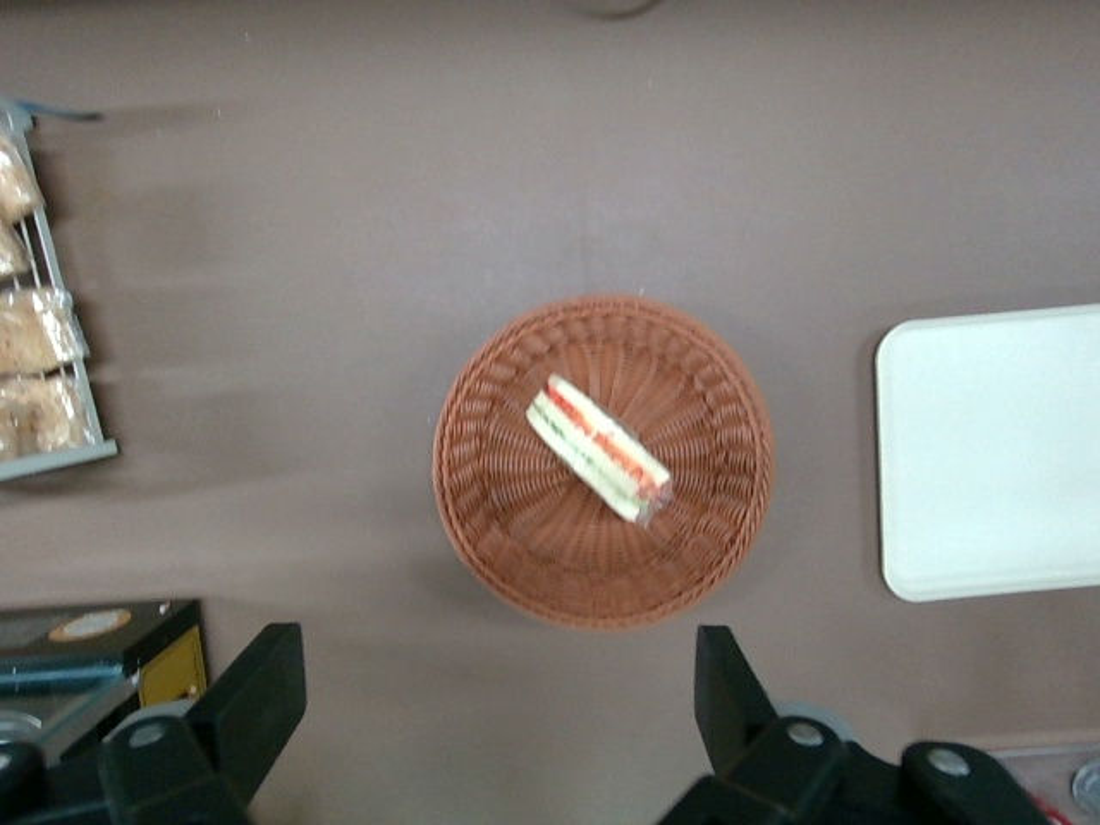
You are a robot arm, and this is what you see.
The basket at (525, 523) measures 11.4 in across.
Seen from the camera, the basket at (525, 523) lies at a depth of 24.5 in.
